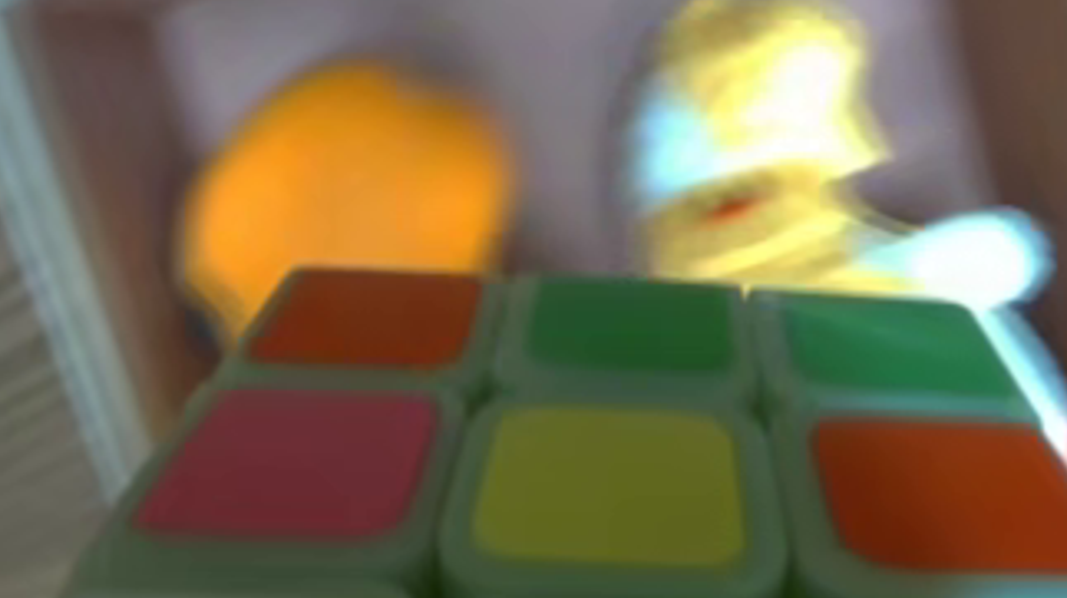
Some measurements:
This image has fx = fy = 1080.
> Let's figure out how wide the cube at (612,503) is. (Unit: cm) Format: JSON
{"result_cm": 2.0}
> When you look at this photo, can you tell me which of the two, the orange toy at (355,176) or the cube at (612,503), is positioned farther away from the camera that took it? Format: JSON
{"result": "orange toy"}
